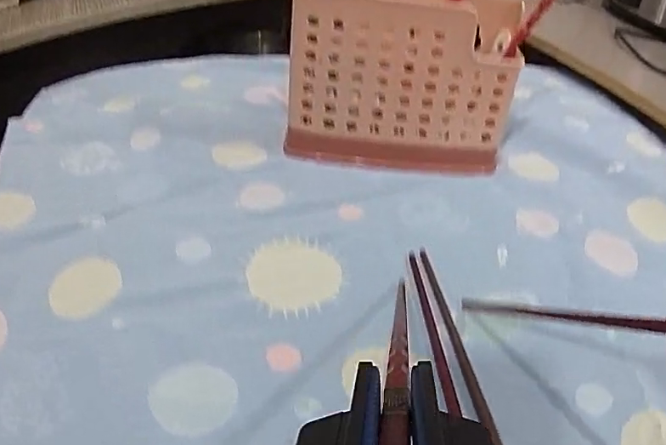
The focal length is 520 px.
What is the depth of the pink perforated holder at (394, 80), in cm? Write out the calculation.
Real size ≈ 18.1 cm
Opposite edges: (290, 61), (514, 89)
Size in the image = sqrt((514 - 290)^2 + (89 - 61)^2) = 226 px
Distance from the camera = focal length * real size / size in the image = 520 * 18.1 / 226 = 41.6 cm
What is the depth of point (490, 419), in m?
0.266
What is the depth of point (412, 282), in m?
0.343
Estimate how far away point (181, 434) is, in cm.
23.7
